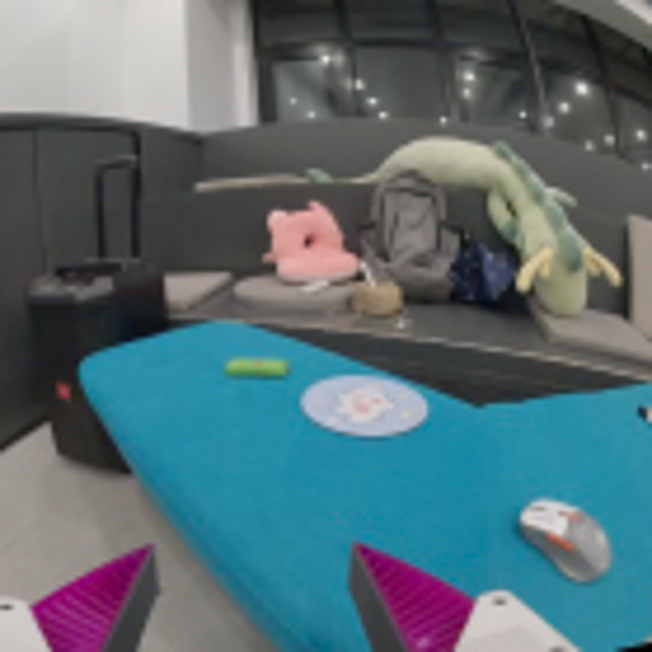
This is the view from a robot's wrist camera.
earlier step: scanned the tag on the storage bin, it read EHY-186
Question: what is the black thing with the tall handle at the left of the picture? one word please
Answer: suitcase

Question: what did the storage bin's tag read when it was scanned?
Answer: EHY-186

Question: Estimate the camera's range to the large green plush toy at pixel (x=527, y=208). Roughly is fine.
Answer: Depth: 121 cm.

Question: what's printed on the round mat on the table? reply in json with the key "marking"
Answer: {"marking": "a cartoon character in white and pink"}

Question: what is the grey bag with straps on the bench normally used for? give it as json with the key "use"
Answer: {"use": "carrying belongings on your back"}

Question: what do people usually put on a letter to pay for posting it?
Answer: a postage stamp

